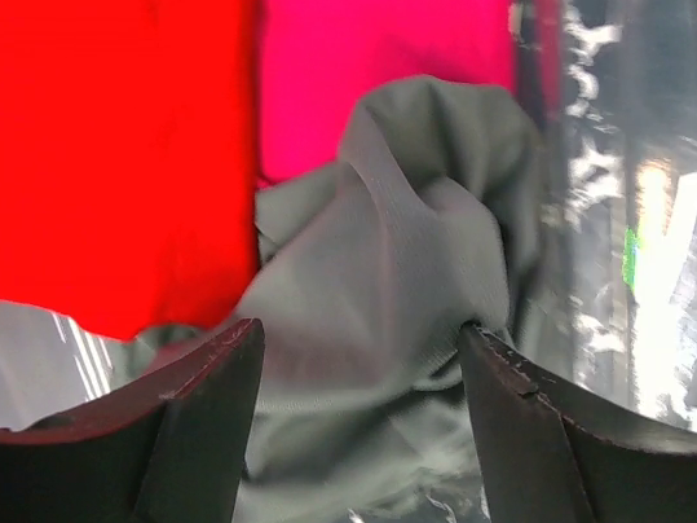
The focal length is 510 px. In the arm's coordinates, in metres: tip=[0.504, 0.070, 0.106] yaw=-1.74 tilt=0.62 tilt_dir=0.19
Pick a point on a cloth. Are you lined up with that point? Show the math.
Cloth: pixel (353, 25)
Where the gripper would land if it went straight down: (374, 315)
Offset right in the picture ≈ -0.015 m
Offset up in the picture ≈ 0.091 m
Picture right, in the arm's axes = (cos(yaw), sin(yaw)) = (cos(-1.74), sin(-1.74)) = (-0.168, -0.986)
Picture up, in the arm's axes = (-sin(yaw), cos(yaw)) = (0.986, -0.168)
Move = offset right × picture right + offset up × picture up = -0.015 × (-0.168, -0.986) + 0.091 × (0.986, -0.168) = (0.092, 0.000) m
New position = tip + move = (0.504, 0.070) + (0.092, 0.000) = (0.596, 0.070) m
Distance to move = √(0.092² + 0.000²) = 0.092 m
Lined up (within 0.02 m)? 0.092 ≥ 0.02, so no
